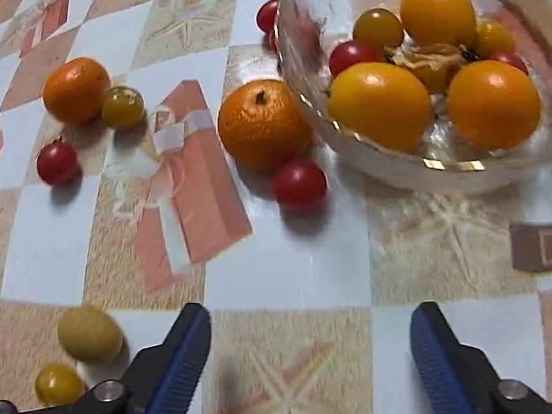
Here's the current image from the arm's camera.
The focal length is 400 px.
**Question:** Which vertical rule-of-thirds line is the large orange at pixel column 491, row 100 farther from: left or right?
**Answer:** left

**Question:** When handing tools across in bottom-to-top image order, which of the red tomato at pixel column 298, row 183 or the large orange at pixel column 491, row 100 passes over last?
**Answer:** the large orange

**Question:** Suppose the red tomato at pixel column 298, row 183 leans over sideways onto the large orange at pixel column 491, row 100. Which side of the red tomato at pixel column 298, row 183 should be propped, right or left, camera's view?
**Answer:** right

